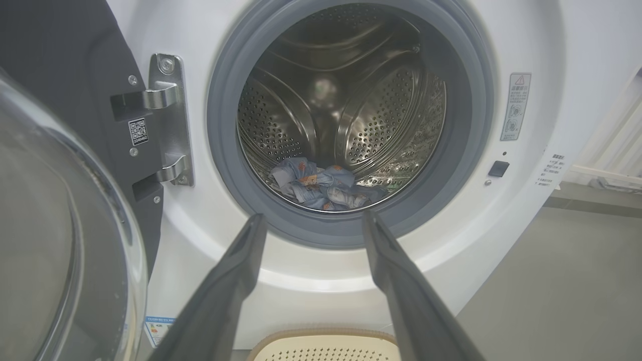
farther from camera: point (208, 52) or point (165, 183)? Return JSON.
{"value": "point (165, 183)"}
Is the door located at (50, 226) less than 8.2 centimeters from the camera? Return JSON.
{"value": false}
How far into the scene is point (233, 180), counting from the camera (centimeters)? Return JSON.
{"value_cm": 31}
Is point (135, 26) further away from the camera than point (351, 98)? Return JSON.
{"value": false}
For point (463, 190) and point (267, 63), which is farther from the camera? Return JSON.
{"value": "point (267, 63)"}
